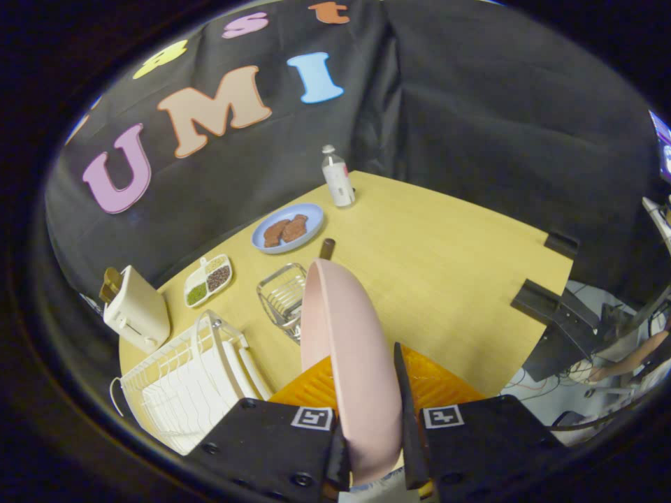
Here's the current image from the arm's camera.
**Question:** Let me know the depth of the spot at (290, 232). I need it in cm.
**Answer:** 58.4 centimetres

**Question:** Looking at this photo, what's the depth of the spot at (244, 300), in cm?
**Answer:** 44.1 centimetres

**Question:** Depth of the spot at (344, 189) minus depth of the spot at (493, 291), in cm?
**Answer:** 29.5 centimetres

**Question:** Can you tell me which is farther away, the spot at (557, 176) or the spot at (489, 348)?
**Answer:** the spot at (557, 176)

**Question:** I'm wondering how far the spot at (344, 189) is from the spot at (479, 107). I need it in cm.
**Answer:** 68.0 centimetres

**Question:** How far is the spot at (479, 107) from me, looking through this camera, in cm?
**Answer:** 57.3 centimetres

